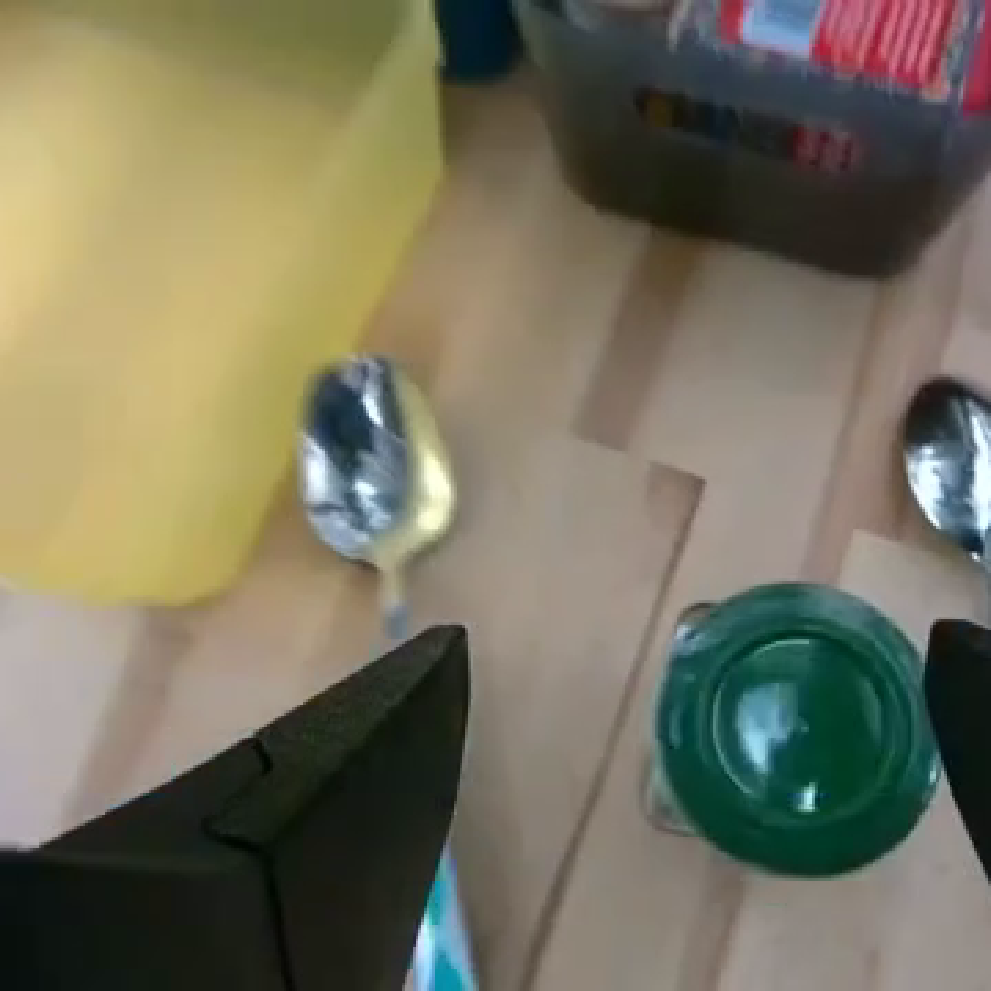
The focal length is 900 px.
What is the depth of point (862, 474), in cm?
25.7
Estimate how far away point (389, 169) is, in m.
0.245
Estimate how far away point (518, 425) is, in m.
0.262
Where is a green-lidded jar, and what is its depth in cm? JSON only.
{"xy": [796, 769], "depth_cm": 13.1}
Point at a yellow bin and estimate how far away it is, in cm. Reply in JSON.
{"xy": [81, 196], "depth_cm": 28.6}
